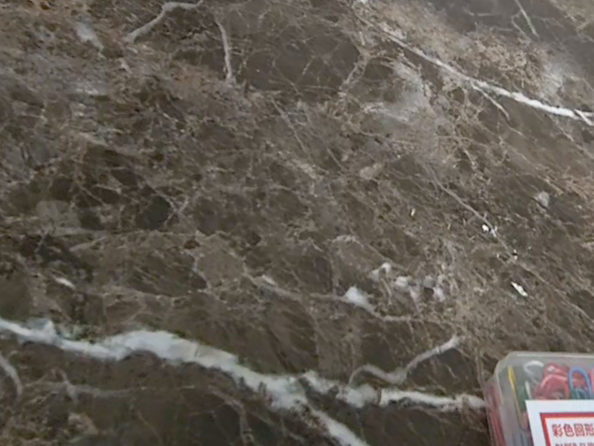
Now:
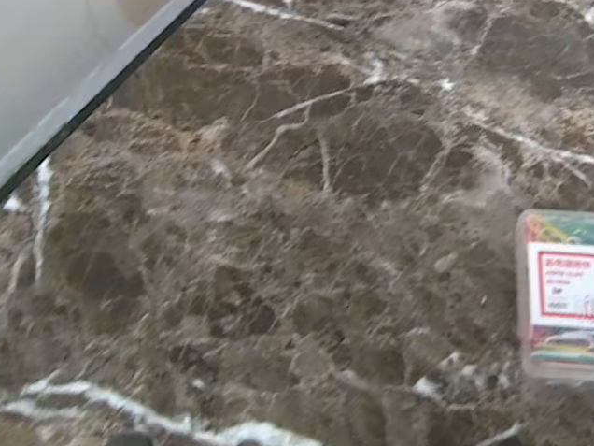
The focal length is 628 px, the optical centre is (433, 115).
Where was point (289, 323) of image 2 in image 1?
[190, 220]
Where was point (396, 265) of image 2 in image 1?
[316, 168]
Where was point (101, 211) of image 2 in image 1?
out of view
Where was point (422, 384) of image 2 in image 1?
[353, 293]
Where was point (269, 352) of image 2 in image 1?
[164, 251]
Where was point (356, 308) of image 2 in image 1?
[272, 209]
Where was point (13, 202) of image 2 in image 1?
out of view
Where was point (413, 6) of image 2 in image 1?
out of view
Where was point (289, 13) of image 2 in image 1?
out of view
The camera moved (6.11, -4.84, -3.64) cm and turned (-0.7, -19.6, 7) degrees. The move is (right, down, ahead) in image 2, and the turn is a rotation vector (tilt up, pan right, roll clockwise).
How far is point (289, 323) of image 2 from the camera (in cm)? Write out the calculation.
Same point in image 1: (190, 220)
Lens distortion: small, but non-square pixels can throw off triangulation
Depth by eye ~ 27.7 cm
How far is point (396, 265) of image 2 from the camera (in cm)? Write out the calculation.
Same point in image 1: (316, 168)
Lens distortion: small, but non-square pixels can throw off triangulation
Depth by eye ~ 29.5 cm
